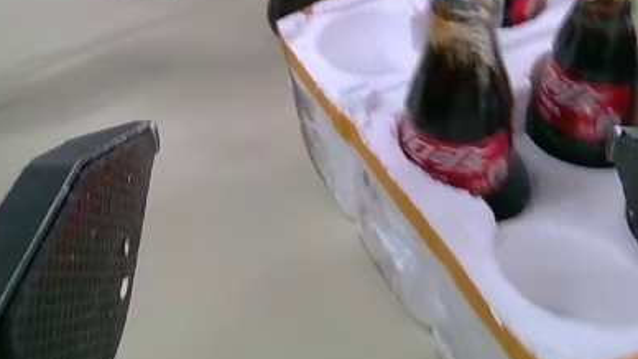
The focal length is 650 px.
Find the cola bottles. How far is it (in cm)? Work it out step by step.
Location: (461, 117)
Opposite edges: (407, 100), (510, 85)
Size in the image = √((510 − 407)² + (100 − 85)²) = 104 px
True size ≈ 4.4 cm
Depth = focal length × true size / size in the image = 650 × 4.4 / 104 = 27.5 cm
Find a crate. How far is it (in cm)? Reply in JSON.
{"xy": [477, 289], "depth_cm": 23.6}
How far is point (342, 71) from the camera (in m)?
0.34
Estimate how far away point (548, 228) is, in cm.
29.3
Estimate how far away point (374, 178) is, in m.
0.31
